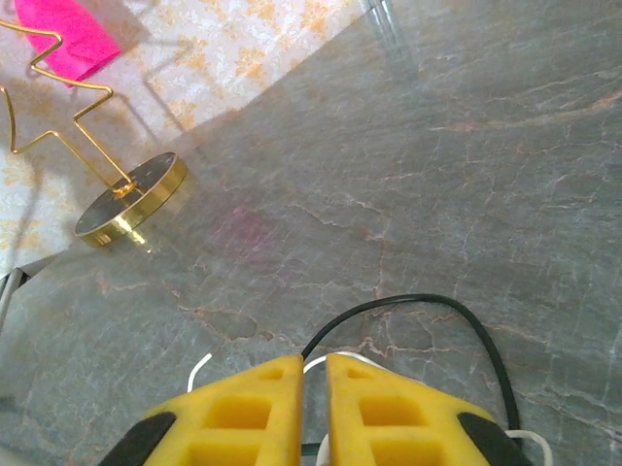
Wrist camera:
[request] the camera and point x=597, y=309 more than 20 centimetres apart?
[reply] no
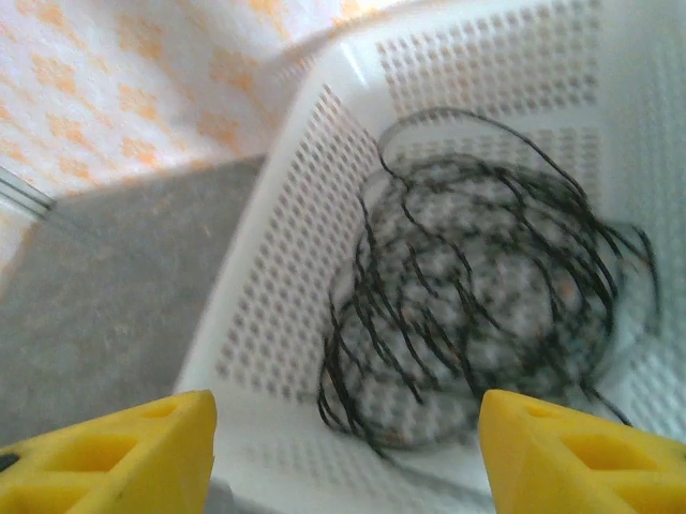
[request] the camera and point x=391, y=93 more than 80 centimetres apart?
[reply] no
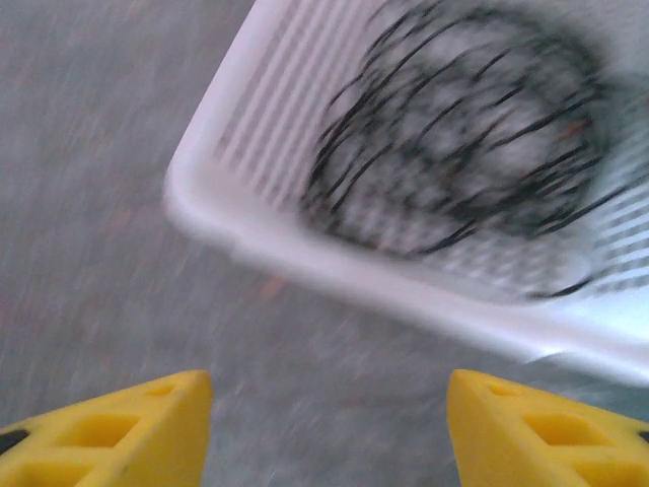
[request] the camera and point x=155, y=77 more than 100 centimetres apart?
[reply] no
